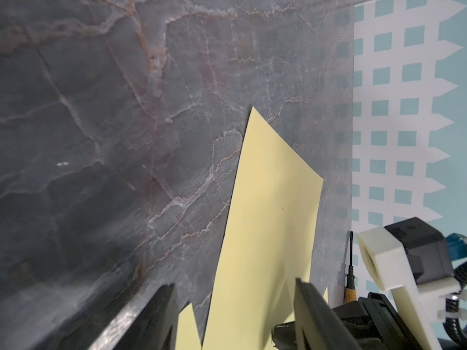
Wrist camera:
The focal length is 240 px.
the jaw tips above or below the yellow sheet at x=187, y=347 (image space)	above
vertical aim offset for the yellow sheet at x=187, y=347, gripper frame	45 mm down
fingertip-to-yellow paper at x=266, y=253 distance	99 mm
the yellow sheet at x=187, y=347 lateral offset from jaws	23 mm left
